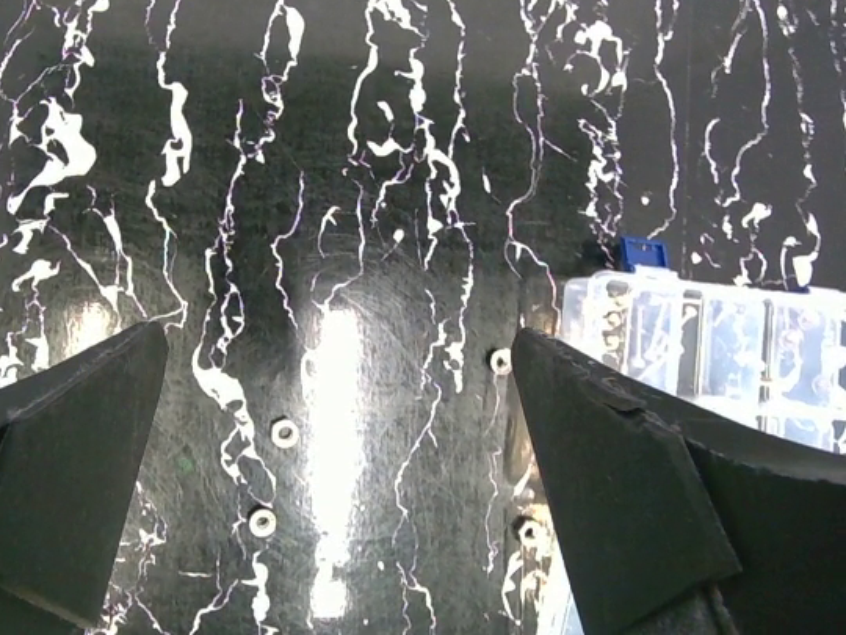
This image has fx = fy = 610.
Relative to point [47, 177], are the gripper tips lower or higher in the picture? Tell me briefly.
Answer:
In the picture, the gripper tips appear lower than point [47, 177].
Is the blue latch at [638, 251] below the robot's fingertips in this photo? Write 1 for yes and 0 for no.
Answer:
0.
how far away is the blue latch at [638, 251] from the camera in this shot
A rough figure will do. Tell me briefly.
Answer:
0.34 meters or so.
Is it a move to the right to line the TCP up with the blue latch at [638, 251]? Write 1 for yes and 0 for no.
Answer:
1
